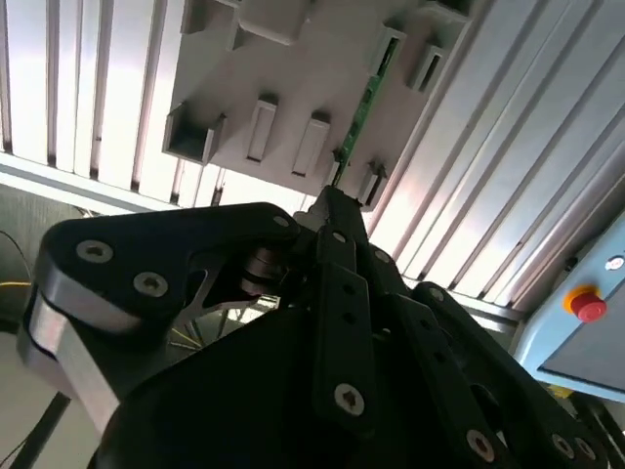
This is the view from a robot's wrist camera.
[INFO] depth of point (583, 128): 0.344 metres.
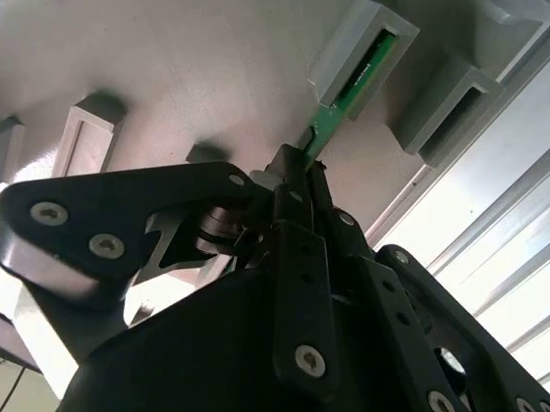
[INFO] depth of point (442, 139): 0.136 metres.
